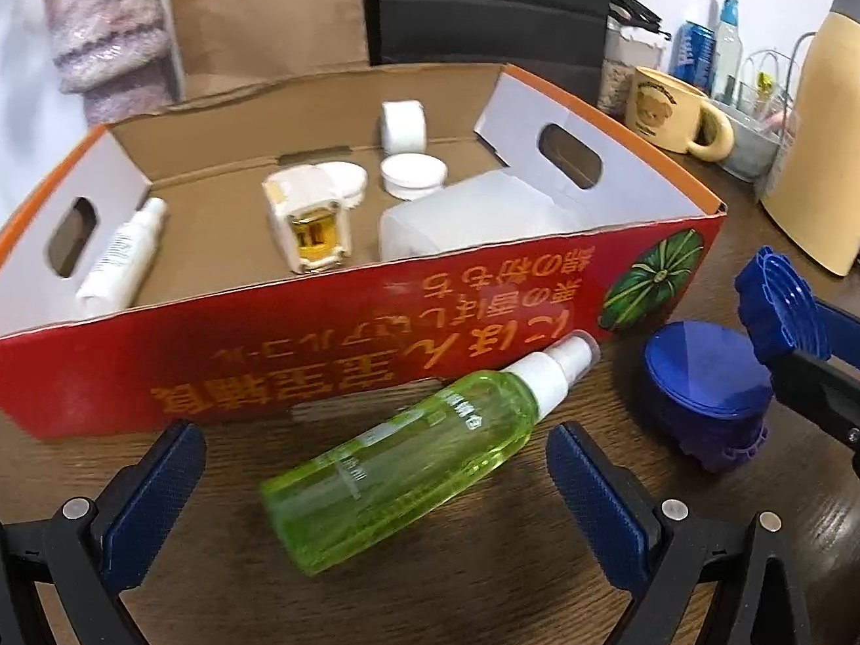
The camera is 135 mm above the table.
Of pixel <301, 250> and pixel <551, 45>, pixel <551, 45> is higher.
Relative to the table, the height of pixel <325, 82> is 62 mm.
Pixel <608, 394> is 0 mm above the table.
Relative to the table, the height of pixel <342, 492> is 31 mm.
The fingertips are 18 mm off the table.
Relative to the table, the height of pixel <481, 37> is 83 mm.
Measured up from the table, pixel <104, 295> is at 25 mm.
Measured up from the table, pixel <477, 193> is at 42 mm.
